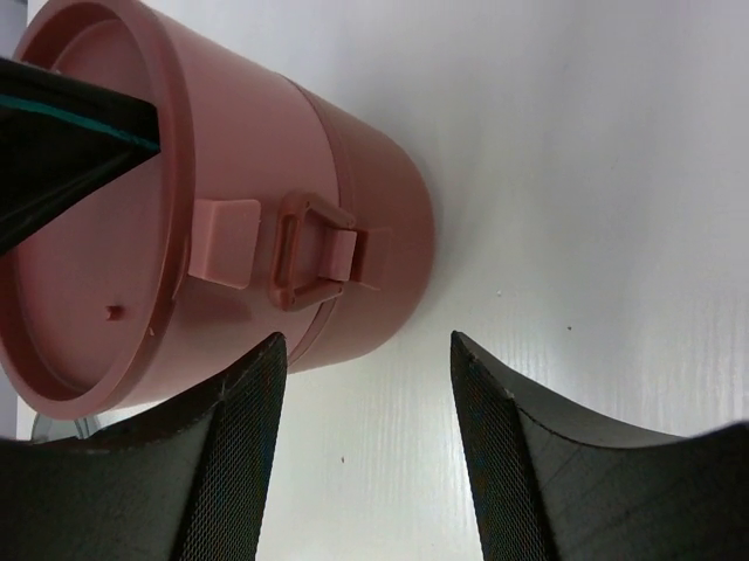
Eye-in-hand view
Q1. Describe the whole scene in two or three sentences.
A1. A reddish-pink cylindrical container with a loop-shaped latch lies on its side on a pale, slightly speckled surface. Two dark, textured gripper fingers reach in from the bottom edge. A black object with a thin teal line comes in from the left, in front of the container's round end.

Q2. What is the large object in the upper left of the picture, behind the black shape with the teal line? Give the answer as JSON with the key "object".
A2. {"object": "cylindrical container with a latch"}

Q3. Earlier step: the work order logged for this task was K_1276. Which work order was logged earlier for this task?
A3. The work order logged earlier was K_1276.

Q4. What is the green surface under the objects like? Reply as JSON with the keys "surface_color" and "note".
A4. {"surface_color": "white", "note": "The surface is not green; it is whitish, with a few small dark specks."}

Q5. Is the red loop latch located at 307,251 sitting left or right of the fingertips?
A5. Left

